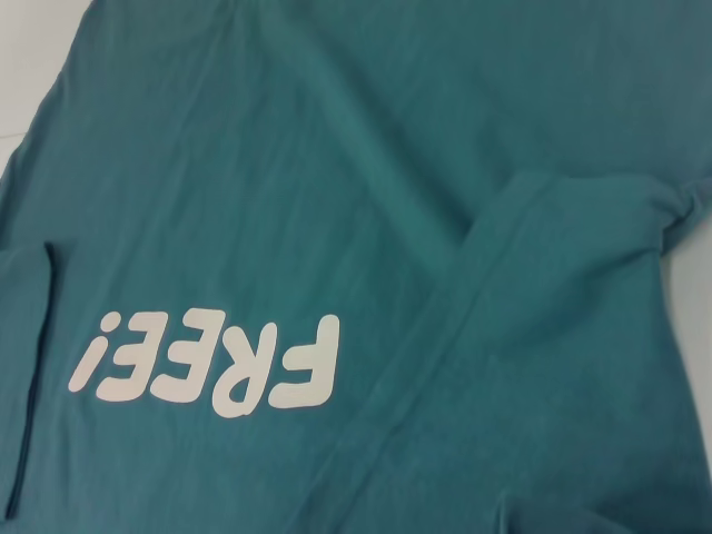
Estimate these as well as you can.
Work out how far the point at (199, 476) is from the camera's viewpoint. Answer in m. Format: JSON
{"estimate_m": 0.325}
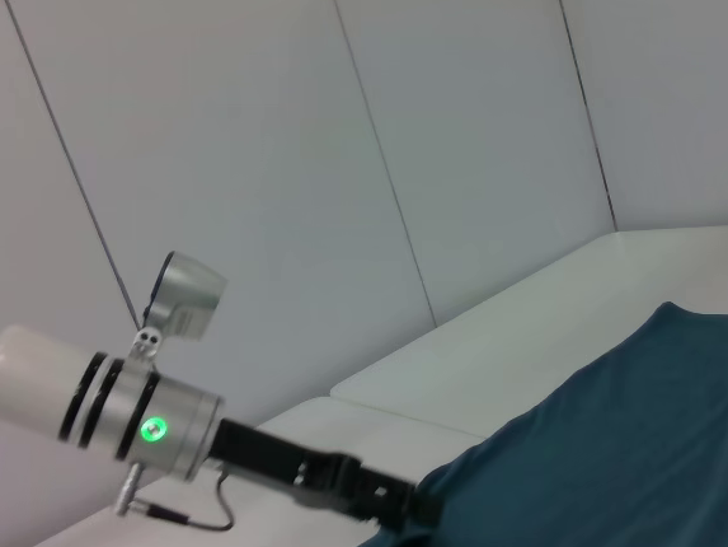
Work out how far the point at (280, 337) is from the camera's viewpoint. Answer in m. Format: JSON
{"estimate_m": 0.987}
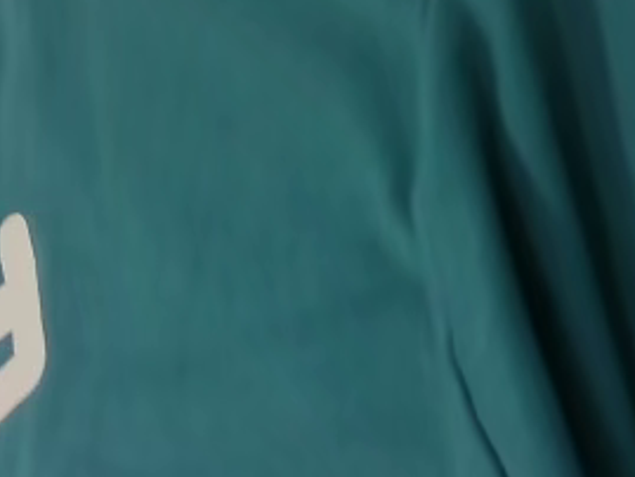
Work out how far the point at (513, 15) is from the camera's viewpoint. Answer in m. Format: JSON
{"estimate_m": 0.249}
